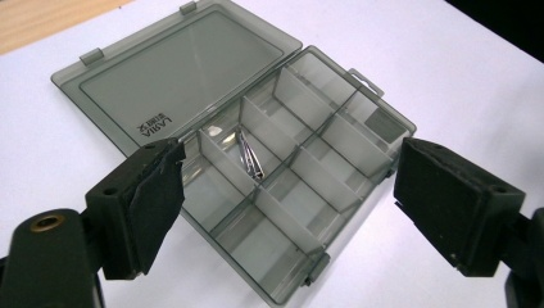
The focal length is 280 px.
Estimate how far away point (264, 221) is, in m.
0.230
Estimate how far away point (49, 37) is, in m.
0.267
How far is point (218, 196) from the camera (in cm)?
23.2
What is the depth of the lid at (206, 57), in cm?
27.5
